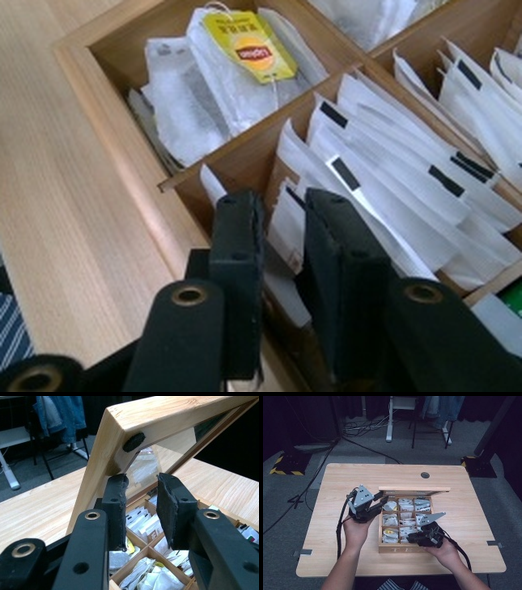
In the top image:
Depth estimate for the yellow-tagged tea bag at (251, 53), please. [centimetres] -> Approximately 15.1 cm.
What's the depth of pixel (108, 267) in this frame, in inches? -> Approximately 7.6 in.
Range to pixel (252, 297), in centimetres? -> Approximately 7.2 cm.
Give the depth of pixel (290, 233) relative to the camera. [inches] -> Approximately 4.1 in.
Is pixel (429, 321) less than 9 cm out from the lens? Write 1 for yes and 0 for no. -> 1
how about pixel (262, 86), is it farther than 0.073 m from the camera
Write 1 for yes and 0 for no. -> 1
